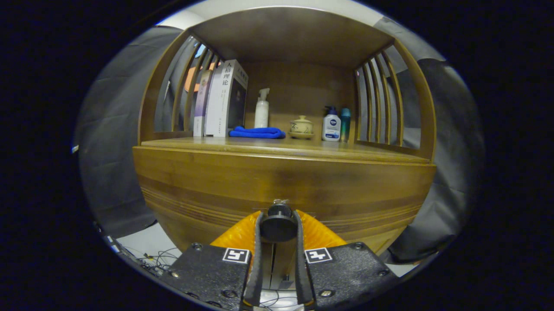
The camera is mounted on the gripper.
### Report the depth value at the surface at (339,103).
17.9 inches or so.

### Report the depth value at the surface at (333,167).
5.5 inches or so.

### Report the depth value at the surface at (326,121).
17.4 inches or so.

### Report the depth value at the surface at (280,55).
14.8 inches or so.

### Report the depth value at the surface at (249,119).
19.1 inches or so.

